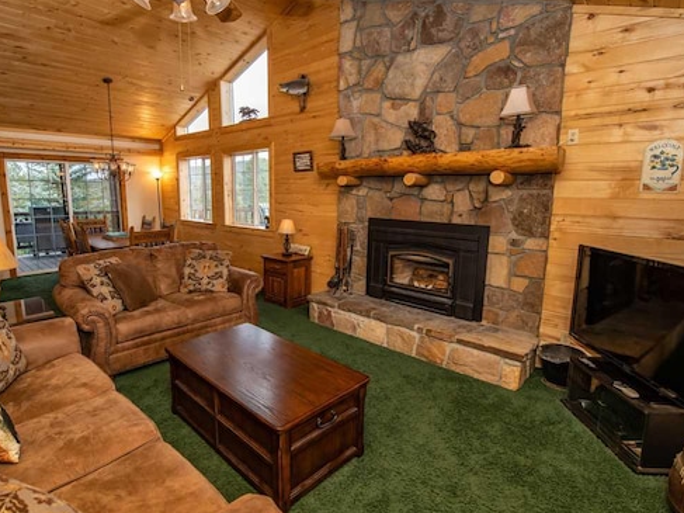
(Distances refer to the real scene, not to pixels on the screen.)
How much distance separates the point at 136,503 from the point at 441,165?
10.2ft

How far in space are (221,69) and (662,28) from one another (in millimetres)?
5052

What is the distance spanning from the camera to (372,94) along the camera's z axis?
13.5 ft

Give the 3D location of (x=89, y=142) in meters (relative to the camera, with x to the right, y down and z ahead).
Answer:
(-4.53, -2.04, 6.47)

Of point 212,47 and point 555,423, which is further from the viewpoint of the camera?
point 212,47

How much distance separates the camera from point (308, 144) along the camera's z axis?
4.77 m

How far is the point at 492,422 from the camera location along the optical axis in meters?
2.56

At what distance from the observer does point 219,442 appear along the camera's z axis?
203 centimetres

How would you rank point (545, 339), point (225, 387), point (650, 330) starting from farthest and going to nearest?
point (545, 339)
point (650, 330)
point (225, 387)

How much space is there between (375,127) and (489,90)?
114 centimetres

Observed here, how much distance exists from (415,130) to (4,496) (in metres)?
3.74

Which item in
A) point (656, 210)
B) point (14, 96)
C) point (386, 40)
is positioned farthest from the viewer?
point (14, 96)

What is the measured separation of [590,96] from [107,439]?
11.8ft

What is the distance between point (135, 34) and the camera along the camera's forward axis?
440 centimetres

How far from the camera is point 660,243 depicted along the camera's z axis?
2.82 m

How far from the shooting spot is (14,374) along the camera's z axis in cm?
183

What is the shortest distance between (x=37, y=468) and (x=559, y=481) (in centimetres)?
232

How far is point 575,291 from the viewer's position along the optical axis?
290 centimetres

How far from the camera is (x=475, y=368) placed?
10.3 ft

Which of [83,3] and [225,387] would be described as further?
[83,3]

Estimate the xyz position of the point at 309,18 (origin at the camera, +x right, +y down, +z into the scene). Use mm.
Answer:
(-401, -2813, 4556)

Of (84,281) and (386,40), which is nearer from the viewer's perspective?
(84,281)

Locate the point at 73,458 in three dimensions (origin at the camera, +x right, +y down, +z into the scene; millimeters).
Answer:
(-990, 745, 1343)
